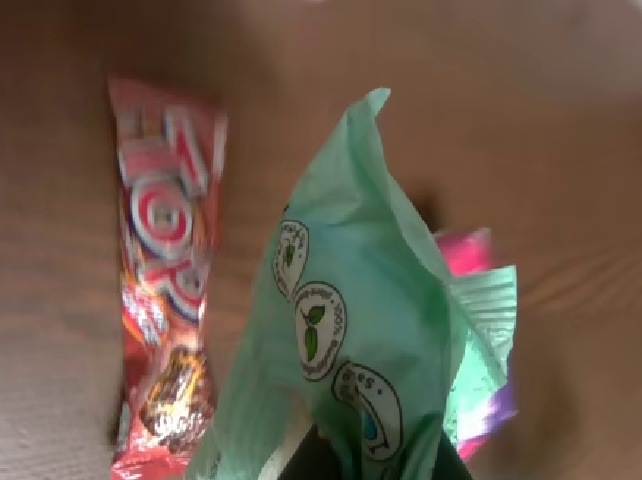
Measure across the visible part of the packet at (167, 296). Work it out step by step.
Physical span ≈ 19.2 cm
Edges: (167, 94), (167, 476)
Span in pixels = 476 - 94 = 382 px
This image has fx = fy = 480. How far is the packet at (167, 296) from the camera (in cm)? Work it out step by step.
Distance from the camera = focal length · physical span / span in pixels = 480 · 19.2 / 382 = 24.1 cm
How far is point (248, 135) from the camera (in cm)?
26.4
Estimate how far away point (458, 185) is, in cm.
38.2
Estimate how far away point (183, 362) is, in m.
0.245
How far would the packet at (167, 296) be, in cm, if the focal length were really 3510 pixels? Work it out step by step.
Distance from the camera = focal length · physical span / span in pixels = 3510 · 19.2 / 382 = 176.4 cm
